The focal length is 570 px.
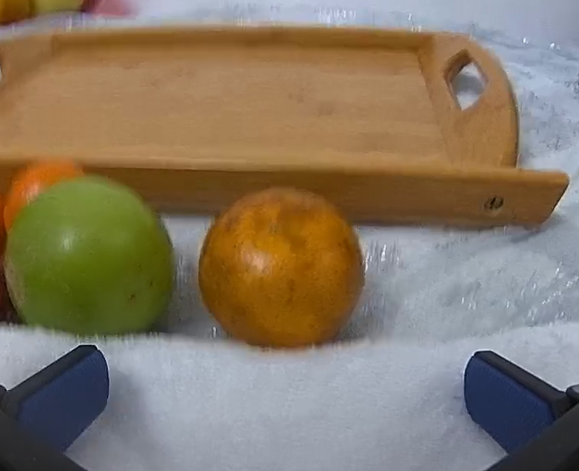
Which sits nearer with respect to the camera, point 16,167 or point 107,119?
point 16,167

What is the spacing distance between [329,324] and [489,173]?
9.6cm

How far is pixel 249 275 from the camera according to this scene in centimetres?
16.4

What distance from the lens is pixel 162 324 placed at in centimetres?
19.5

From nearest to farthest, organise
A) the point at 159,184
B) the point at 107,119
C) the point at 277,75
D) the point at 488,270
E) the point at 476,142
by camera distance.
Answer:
the point at 488,270
the point at 159,184
the point at 476,142
the point at 107,119
the point at 277,75

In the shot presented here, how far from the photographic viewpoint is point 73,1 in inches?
23.79

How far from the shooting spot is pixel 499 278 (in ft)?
0.680

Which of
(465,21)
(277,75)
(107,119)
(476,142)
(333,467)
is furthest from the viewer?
(465,21)

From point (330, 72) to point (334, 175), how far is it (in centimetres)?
18.2

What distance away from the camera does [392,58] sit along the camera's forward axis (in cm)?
40.9

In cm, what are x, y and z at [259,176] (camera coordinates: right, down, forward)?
(-1.2, -2.4, 22.8)

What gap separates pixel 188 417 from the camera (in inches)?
5.88

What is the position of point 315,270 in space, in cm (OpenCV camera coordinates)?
(0.8, 1.0, 16.5)

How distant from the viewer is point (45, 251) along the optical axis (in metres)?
0.161

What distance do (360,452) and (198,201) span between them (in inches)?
5.27

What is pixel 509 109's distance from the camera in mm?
251

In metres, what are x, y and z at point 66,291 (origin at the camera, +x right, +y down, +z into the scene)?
(-0.066, 0.017, 0.161)

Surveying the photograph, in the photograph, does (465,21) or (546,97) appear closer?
(546,97)

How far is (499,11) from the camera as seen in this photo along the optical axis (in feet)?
2.373

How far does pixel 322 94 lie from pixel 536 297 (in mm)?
194

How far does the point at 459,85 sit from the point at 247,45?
0.179m

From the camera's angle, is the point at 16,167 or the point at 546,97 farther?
the point at 546,97

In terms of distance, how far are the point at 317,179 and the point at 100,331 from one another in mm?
104
